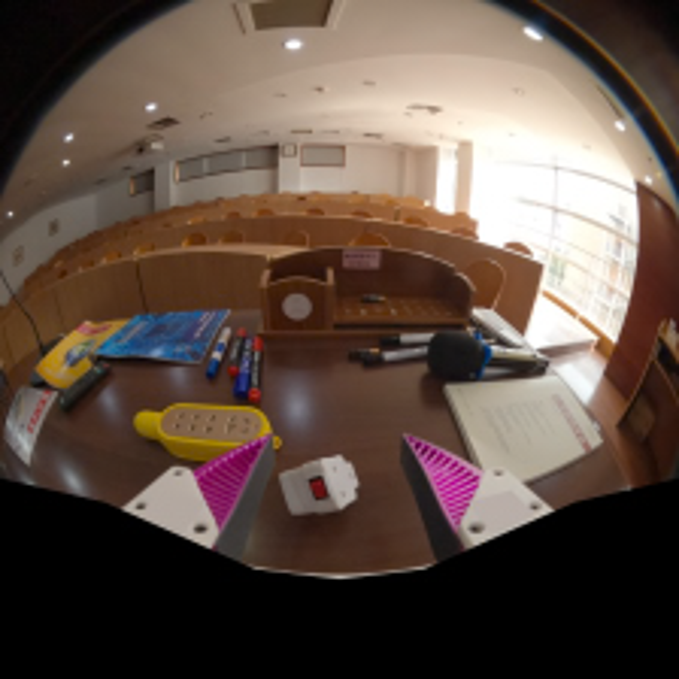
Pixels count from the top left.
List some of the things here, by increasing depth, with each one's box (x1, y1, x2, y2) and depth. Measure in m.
1. white paper booklet: [443, 376, 603, 482]; 0.272 m
2. blue marker: [233, 336, 252, 400]; 0.347 m
3. black microphone: [427, 330, 549, 382]; 0.364 m
4. blue marker: [206, 327, 230, 379]; 0.393 m
5. red marker: [227, 327, 249, 379]; 0.405 m
6. wooden desk organizer: [261, 249, 473, 330]; 0.440 m
7. blue book: [97, 309, 230, 364]; 0.453 m
8. wooden chair: [461, 258, 506, 309]; 1.694 m
9. wooden chair: [282, 230, 309, 249]; 2.275 m
10. wooden chair: [182, 233, 206, 249]; 2.740 m

